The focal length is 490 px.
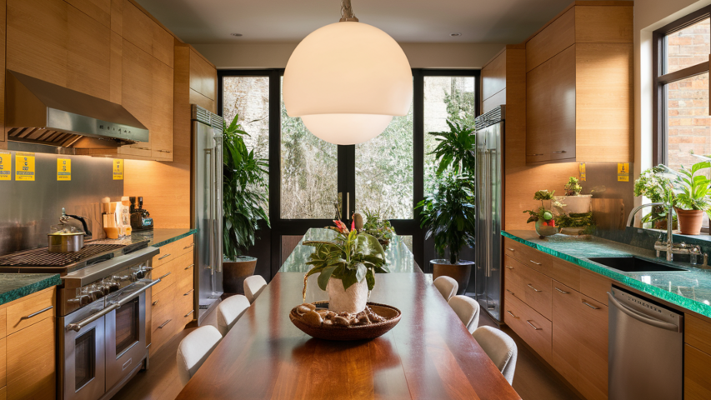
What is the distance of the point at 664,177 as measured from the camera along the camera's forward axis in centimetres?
322

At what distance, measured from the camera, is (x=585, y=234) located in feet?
13.8

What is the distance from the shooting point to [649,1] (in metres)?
3.52

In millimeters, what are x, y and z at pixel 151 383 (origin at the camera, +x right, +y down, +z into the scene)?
(-1388, 1247, 3320)

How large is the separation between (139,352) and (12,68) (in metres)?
1.92

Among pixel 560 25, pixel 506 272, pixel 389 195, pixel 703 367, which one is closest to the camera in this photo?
pixel 703 367

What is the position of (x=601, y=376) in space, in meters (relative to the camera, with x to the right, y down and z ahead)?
(1.36, 0.98, 2.76)

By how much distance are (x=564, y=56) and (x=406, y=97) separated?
2.59 meters

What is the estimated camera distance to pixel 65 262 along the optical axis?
252 centimetres

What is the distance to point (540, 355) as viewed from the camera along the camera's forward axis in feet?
12.1

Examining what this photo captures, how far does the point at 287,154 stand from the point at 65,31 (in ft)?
10.7

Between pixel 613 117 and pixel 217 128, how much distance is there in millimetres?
3708

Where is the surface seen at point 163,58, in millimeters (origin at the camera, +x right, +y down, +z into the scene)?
(-1730, -1275, 4319)

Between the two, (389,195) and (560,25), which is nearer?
(560,25)

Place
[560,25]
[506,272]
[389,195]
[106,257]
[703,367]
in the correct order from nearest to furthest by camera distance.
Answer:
[703,367] → [106,257] → [560,25] → [506,272] → [389,195]

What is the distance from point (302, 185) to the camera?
594 cm

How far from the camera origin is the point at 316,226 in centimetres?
594

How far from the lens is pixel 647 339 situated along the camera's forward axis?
2315 millimetres

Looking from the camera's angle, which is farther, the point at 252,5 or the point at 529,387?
the point at 252,5

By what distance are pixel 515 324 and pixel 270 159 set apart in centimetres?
330

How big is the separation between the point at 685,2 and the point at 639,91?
67cm

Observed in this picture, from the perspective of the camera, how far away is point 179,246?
165 inches

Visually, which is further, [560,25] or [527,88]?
[527,88]
